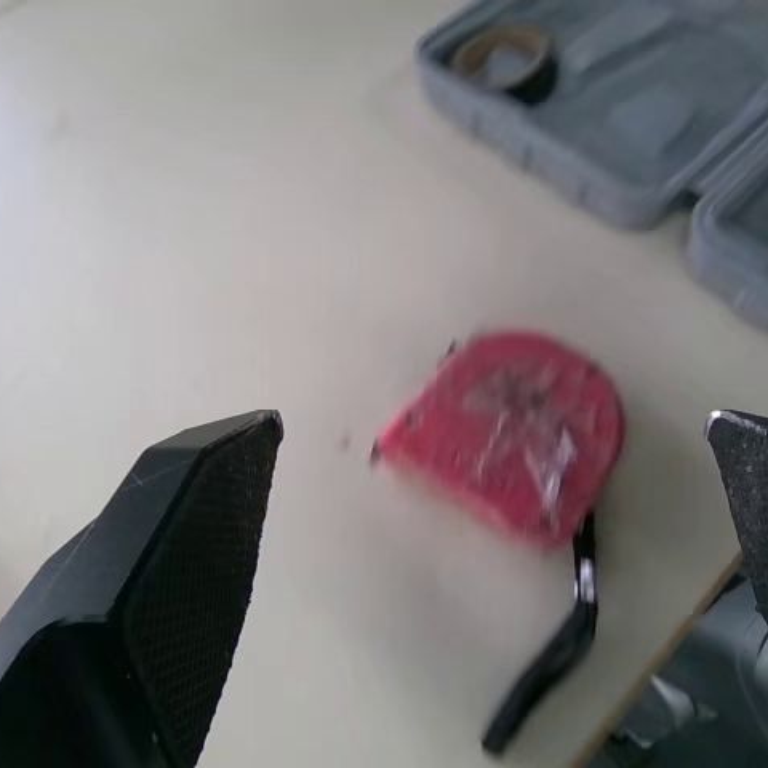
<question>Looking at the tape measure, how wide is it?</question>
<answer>It's about 55 millimeters across.</answer>
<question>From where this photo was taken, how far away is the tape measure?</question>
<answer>Close to 171 millimeters.</answer>
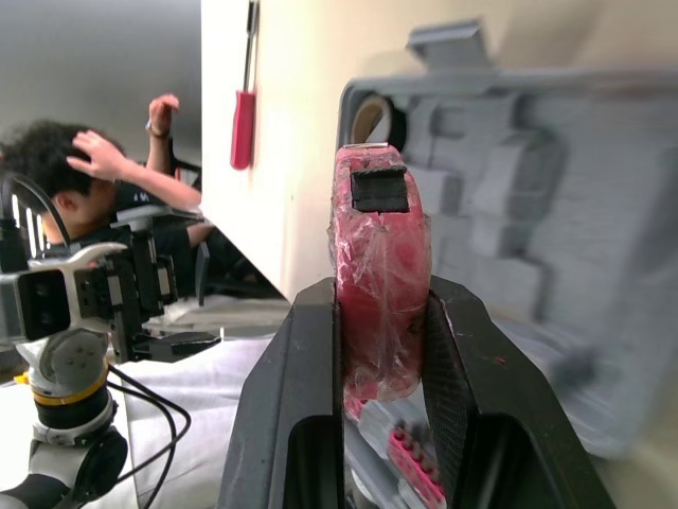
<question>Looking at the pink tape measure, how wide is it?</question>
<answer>It's about 19 millimeters across.</answer>
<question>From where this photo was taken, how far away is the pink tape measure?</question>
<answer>Close to 80 millimeters.</answer>
